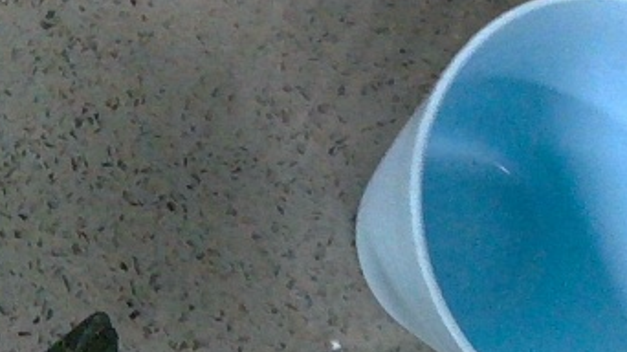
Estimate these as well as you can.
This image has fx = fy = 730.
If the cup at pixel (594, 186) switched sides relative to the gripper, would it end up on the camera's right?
No
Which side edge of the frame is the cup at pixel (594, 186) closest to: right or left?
Right
